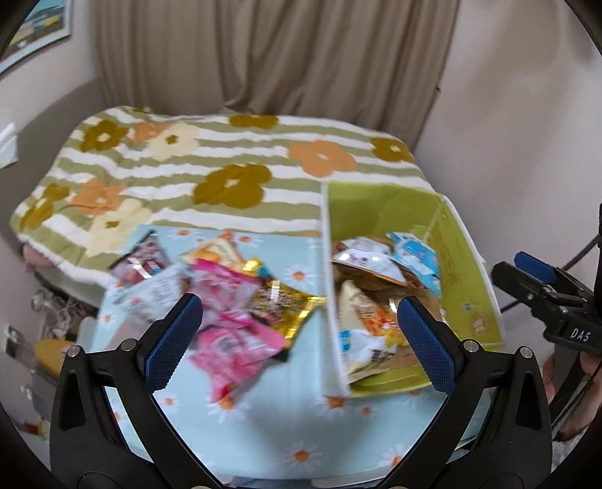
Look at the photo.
1. Give me the depth of the spot at pixel x=277, y=193. Tell me briefly.
Roughly 78.8 cm.
2. Depth-wise, the striped flower blanket near x=226, y=166 or the gold packet near x=282, y=305: which comes first? Answer in a sentence.
The gold packet is nearer the lens.
3. please estimate depth for the spot at pixel x=425, y=316
Answer in a sentence.
It's roughly 8.6 cm from the lens.
4. Measure the straight-line distance from the striped flower blanket near x=226, y=166 to the light blue daisy cloth near x=263, y=425. Tell me briefly.
Looks like 85.5 cm.
5. What's the z-distance of the light blue daisy cloth near x=263, y=425 from the camera? Tell me briefly.
23.1 cm.
6. how far is it the gold packet near x=282, y=305 to the pink packet near x=233, y=339
Tell me briefly.
About 8.5 cm.
7. For this image, is the pink packet near x=233, y=339 less than 12 cm away from the camera? Return a boolean.
False
